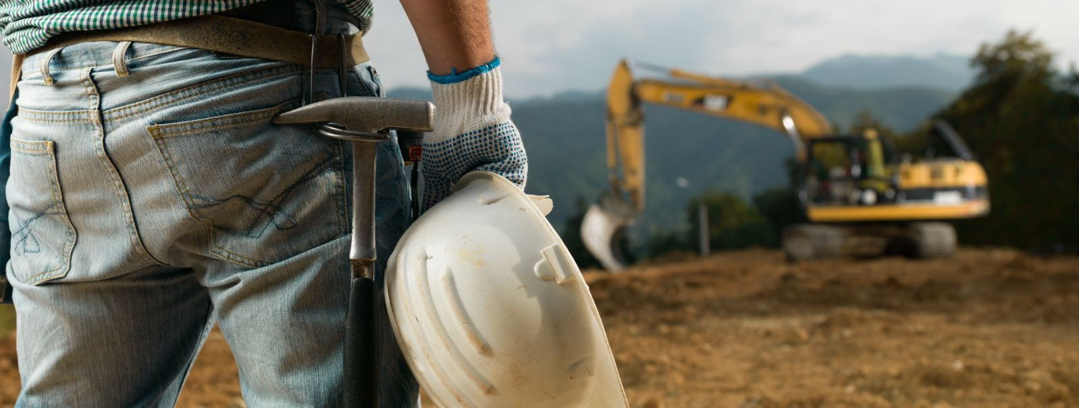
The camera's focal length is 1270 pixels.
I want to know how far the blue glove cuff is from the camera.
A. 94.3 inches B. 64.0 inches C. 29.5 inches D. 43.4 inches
D
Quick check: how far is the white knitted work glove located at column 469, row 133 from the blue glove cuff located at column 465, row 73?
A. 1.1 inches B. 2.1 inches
B
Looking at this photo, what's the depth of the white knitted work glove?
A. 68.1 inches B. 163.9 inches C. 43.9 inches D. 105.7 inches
C
